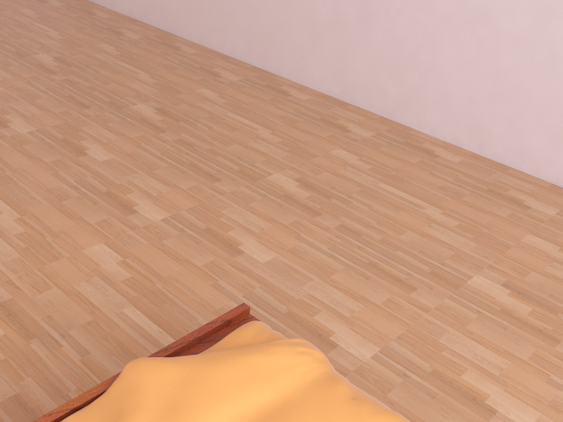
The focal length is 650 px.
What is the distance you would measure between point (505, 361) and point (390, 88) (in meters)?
1.60

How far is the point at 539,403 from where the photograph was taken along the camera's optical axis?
1.53 m

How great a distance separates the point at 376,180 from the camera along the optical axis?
245 cm

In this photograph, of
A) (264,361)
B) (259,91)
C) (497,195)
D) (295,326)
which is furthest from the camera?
(259,91)

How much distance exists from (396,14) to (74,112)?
1418 mm

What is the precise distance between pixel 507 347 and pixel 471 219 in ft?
2.17

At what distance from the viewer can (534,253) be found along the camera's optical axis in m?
2.11

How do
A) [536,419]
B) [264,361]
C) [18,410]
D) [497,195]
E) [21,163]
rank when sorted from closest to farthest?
[264,361], [18,410], [536,419], [21,163], [497,195]

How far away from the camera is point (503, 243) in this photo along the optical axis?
7.03 ft

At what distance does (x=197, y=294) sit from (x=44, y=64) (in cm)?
194

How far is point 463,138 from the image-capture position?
2.78 m

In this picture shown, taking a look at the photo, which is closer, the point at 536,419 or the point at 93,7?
the point at 536,419

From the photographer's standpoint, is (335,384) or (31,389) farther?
(31,389)

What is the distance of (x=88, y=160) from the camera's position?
91.9 inches

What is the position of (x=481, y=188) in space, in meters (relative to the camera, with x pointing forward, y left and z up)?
(2.48, -0.75, 0.09)

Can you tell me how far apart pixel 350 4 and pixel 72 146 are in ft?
4.57

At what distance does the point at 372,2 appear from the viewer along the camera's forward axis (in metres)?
2.87

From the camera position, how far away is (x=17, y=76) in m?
2.97

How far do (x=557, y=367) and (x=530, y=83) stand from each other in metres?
1.26

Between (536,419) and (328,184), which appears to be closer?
(536,419)

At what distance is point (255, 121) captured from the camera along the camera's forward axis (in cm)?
282

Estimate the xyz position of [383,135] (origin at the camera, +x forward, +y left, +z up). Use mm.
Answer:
(2829, -438, 326)

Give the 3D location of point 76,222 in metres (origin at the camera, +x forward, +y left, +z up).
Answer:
(1.97, 0.63, -0.04)
